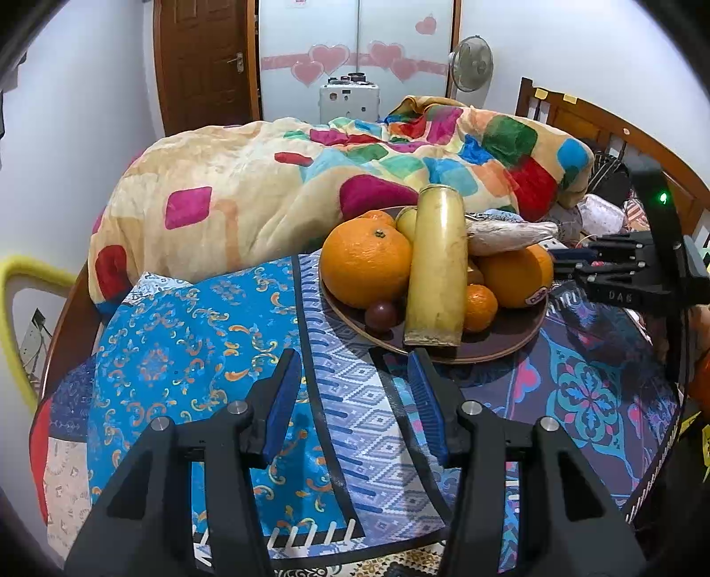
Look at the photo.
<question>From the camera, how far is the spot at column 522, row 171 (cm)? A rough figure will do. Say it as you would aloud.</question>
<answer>fifty-three centimetres</answer>
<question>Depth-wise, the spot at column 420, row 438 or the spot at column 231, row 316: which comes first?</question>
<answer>the spot at column 420, row 438</answer>
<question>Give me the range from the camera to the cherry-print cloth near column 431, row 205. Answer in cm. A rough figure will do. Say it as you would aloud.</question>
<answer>not in the image</answer>
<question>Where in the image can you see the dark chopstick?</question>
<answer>no dark chopstick visible</answer>
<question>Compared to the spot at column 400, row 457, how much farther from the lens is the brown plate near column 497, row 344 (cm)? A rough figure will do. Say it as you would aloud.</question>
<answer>three centimetres</answer>
